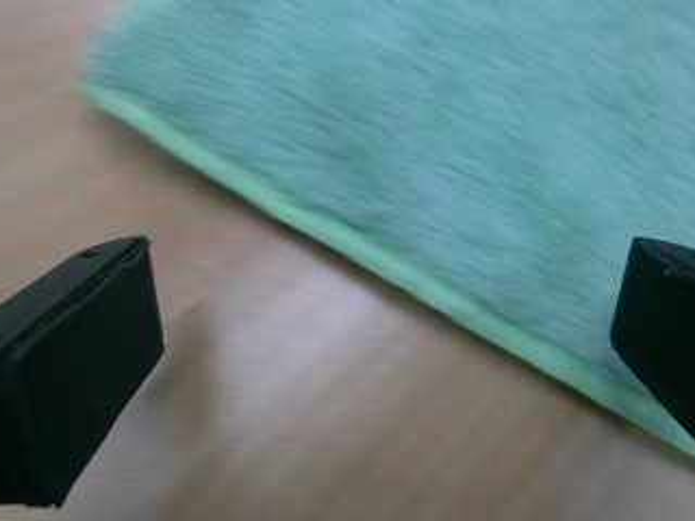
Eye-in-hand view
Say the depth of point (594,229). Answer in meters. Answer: Around 0.104 meters
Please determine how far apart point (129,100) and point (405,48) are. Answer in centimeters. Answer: Around 7.5 centimeters
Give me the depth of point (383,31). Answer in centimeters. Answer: Around 13.2 centimeters
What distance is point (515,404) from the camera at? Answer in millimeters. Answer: Around 102 millimeters
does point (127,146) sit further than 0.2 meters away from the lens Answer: No
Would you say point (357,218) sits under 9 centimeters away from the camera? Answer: No
